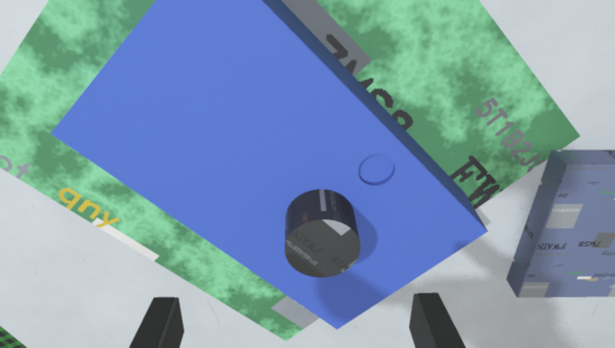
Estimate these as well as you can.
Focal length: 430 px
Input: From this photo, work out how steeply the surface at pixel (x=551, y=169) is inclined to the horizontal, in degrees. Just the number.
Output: 90
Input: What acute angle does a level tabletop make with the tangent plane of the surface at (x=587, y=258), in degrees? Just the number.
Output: 0
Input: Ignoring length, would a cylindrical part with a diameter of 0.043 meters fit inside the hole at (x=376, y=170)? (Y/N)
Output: N.
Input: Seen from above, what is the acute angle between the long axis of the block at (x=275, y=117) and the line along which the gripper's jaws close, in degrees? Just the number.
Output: 45
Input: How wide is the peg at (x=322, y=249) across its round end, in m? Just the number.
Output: 0.040
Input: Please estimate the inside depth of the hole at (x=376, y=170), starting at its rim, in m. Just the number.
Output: 0.004
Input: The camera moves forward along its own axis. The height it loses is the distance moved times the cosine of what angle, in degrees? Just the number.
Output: 31
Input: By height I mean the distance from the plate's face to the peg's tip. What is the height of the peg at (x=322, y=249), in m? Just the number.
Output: 0.028
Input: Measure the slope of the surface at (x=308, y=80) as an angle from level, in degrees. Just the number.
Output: 0
